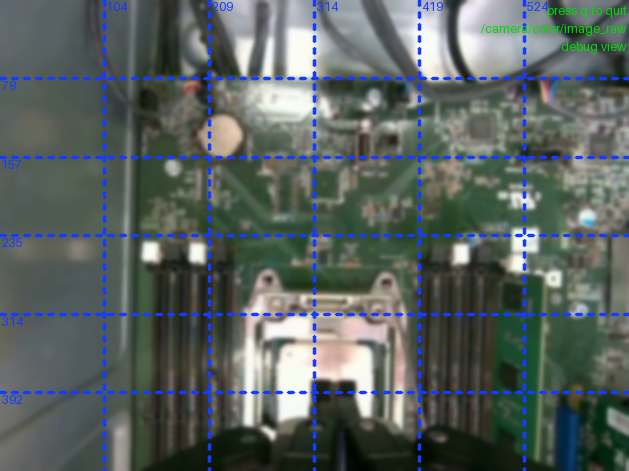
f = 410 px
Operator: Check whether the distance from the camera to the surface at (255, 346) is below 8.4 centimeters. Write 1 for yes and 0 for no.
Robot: 0
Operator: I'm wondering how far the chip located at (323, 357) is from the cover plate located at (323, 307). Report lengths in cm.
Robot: 2.3
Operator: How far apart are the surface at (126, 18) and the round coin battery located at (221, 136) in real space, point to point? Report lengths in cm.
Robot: 6.6
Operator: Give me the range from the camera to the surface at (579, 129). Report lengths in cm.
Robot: 19.6
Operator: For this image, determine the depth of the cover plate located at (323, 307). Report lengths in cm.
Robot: 18.7
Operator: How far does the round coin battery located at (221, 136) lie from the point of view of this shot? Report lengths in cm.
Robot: 18.8
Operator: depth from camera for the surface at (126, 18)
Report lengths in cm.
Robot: 18.1
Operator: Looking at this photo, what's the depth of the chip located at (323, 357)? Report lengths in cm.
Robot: 18.5
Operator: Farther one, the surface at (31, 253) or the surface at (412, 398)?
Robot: surface at (412, 398)
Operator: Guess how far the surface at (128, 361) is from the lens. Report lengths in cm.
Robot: 18.8
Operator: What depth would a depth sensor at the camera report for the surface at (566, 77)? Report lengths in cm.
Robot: 20.7
